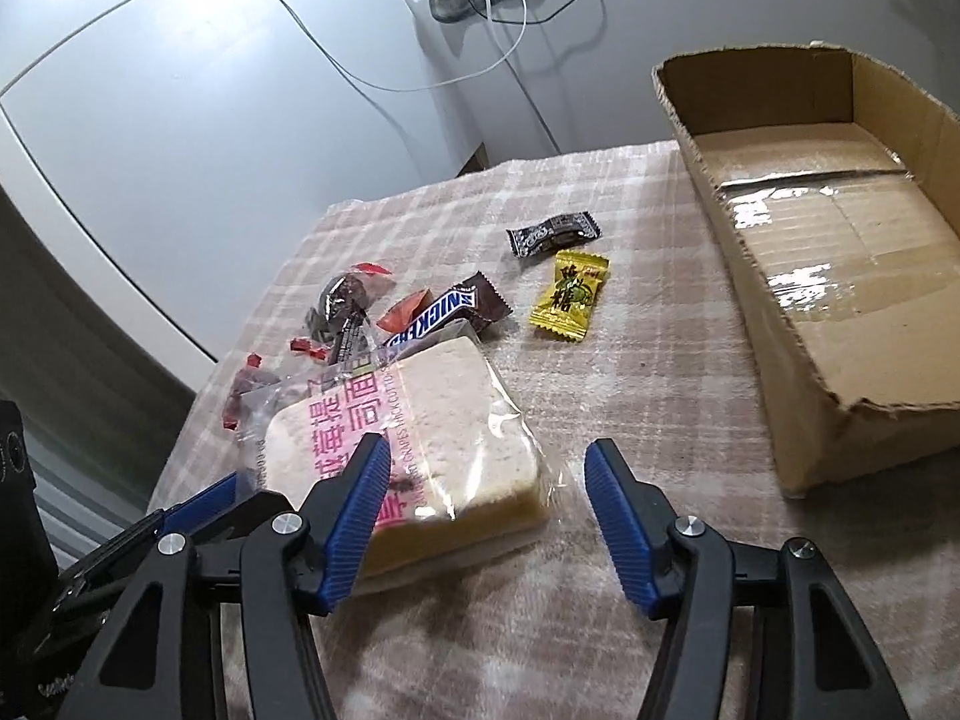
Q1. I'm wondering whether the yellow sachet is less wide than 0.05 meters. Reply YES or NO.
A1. YES

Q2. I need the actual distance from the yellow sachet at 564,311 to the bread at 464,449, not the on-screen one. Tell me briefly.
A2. I'd say 0.09 meters.

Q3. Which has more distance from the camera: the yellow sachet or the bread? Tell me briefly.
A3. The yellow sachet is more distant.

